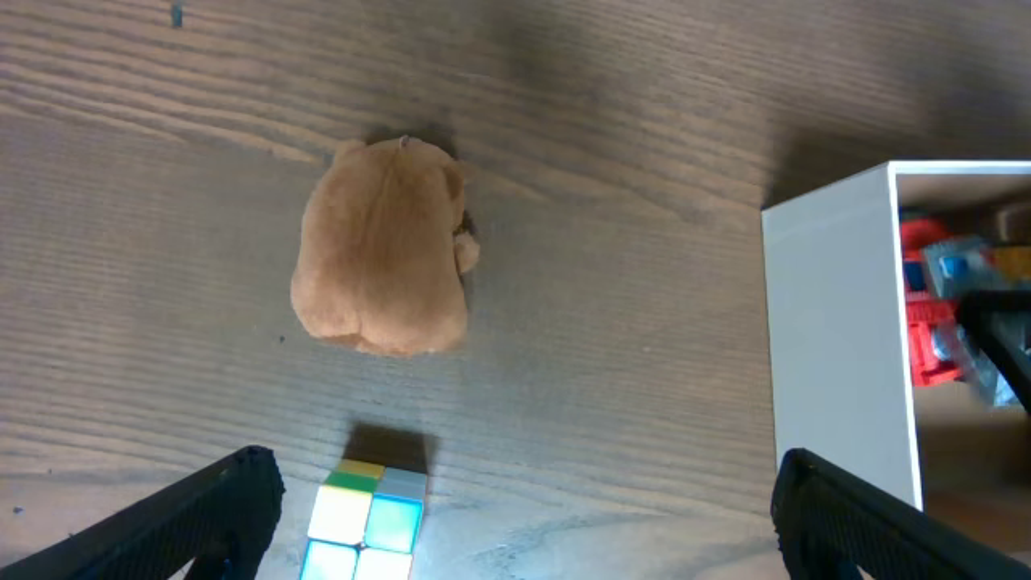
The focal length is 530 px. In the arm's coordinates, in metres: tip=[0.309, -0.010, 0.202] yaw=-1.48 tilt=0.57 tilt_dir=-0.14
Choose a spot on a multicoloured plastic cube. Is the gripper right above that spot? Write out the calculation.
Multicoloured plastic cube: at (366, 514)
Spot straight below the gripper: (464, 384)
Error right in the image ≈ -0.049 m
Error up in the image ≈ -0.059 m
Image right, in the arm's axes = (cos(yaw), sin(yaw)) = (cos(-1.48), sin(-1.48)) = (0.091, -0.996)
Image up, in the arm's axes = (-sin(yaw), cos(yaw)) = (0.996, 0.091)
Move = error right · image right + error up · image up = -0.049 · (0.091, -0.996) + (-0.059) · (0.996, 0.091) = (-0.063, 0.043) m
Goal = tip + move = (0.309, -0.010) + (-0.063, 0.043) = (0.246, 0.033) m
Length of the move = √((-0.063)² + 0.043²) = 0.076 m
Lined up (within 0.02 m)? 0.076 ≥ 0.02, so no
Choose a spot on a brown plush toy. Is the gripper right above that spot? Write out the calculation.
Brown plush toy: at (377, 298)
Spot straight below the gripper: (464, 384)
Error right in the image ≈ -0.042 m
Error up in the image ≈ 0.043 m
Image right, in the arm's axes = (cos(yaw), sin(yaw)) = (cos(-1.48), sin(-1.48)) = (0.091, -0.996)
Image up, in the arm's axes = (-sin(yaw), cos(yaw)) = (0.996, 0.091)
Move = error right · image right + error up · image up = -0.042 · (0.091, -0.996) + 0.043 · (0.996, 0.091) = (0.039, 0.046) m
Goal = tip + move = (0.309, -0.010) + (0.039, 0.046) = (0.348, 0.036) m
Length of the move = √(0.039² + 0.046²) = 0.060 m
Lined up (within 0.02 m)? 0.060 ≥ 0.02, so no
